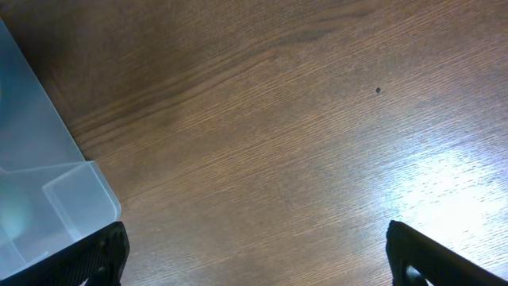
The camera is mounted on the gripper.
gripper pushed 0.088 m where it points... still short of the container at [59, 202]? yes
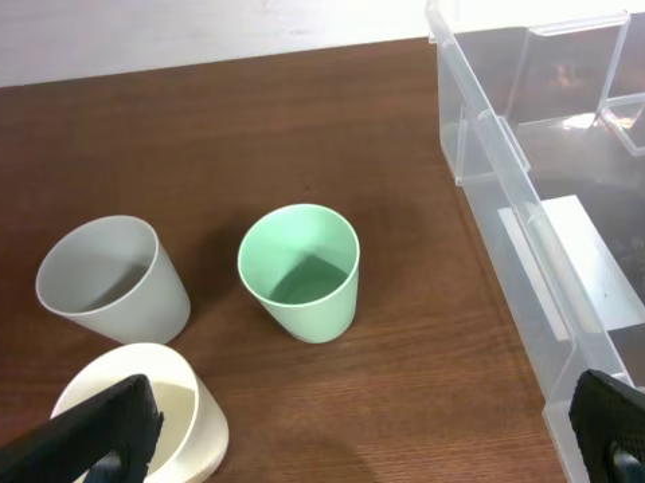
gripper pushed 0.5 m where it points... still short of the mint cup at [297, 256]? no
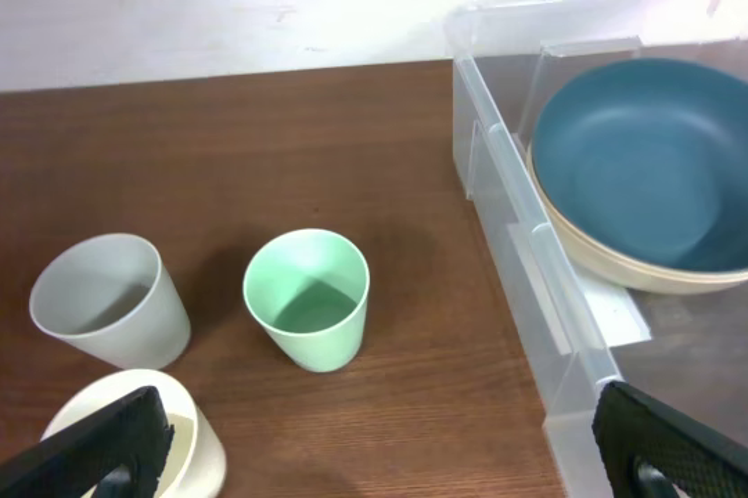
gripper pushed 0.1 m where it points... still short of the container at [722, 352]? yes
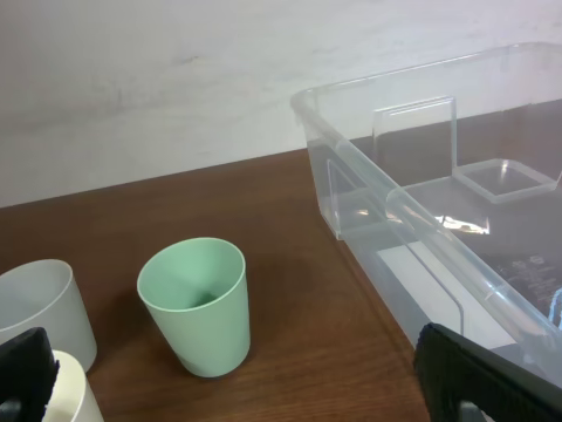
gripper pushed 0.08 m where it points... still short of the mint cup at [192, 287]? yes
